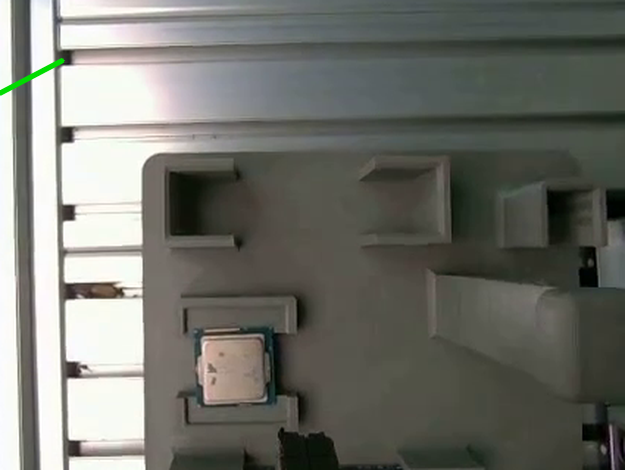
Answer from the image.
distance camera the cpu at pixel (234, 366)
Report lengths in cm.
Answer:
27.2
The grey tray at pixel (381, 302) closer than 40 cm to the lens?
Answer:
Yes
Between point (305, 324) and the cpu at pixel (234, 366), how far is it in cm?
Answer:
4.1
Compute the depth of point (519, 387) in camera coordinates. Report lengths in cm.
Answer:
29.9
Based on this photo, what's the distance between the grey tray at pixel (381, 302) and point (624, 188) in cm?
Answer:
13.9
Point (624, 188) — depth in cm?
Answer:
31.1
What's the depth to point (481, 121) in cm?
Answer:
30.6
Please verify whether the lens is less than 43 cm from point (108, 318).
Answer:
Yes
